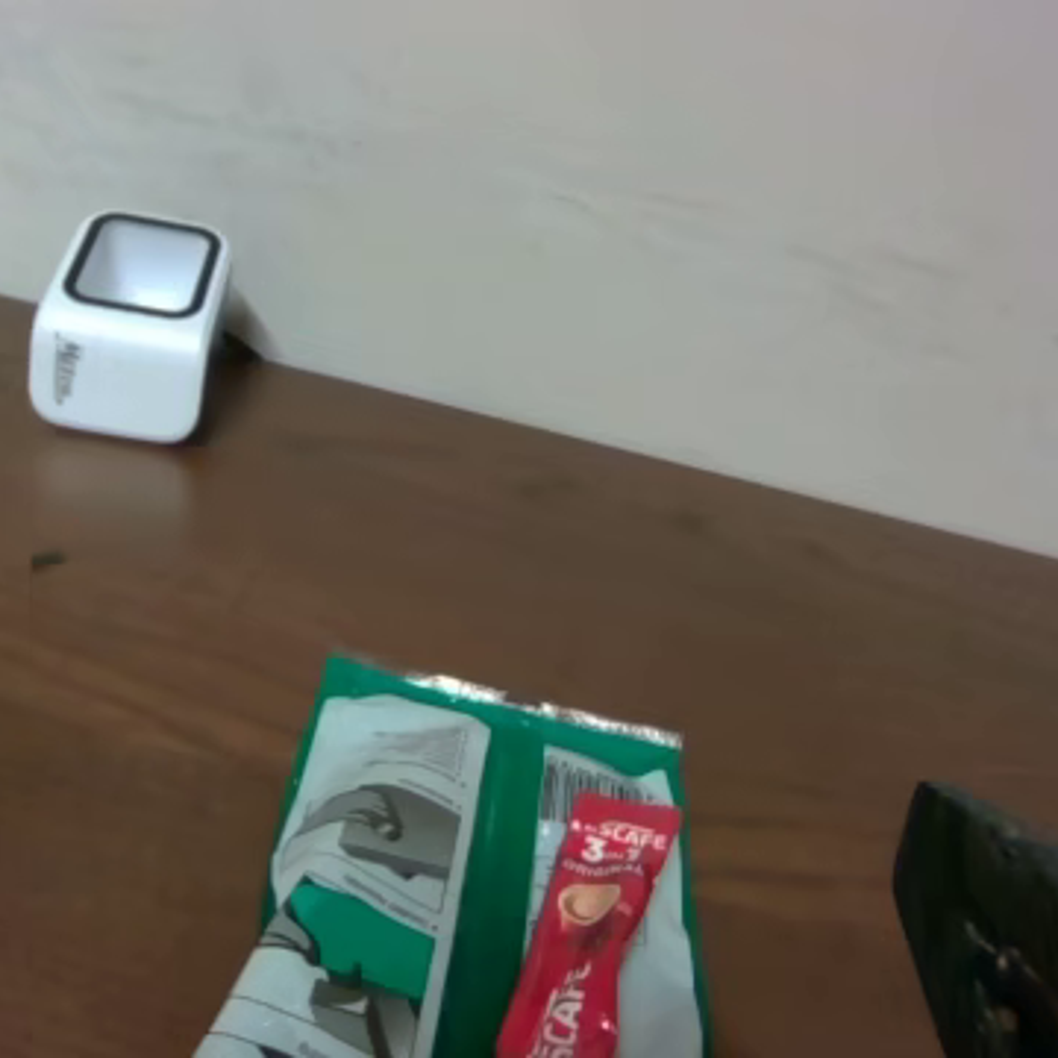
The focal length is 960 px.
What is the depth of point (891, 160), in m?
0.511
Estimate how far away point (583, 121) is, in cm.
52.9
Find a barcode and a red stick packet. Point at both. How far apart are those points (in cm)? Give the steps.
Barcode: pixel (568, 780), depth ~ 32.4 cm
Red stick packet: pixel (562, 1015), depth ~ 23.1 cm
Difference across the image ~ 3.7 cm
Depth difference = 32.4 - 23.1 = 9.3 cm
Total distance = sqrt(difference across the image**2 + depth difference**2) = sqrt(3.7**2 + 9.3**2) = 10.0 cm
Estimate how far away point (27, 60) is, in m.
0.568
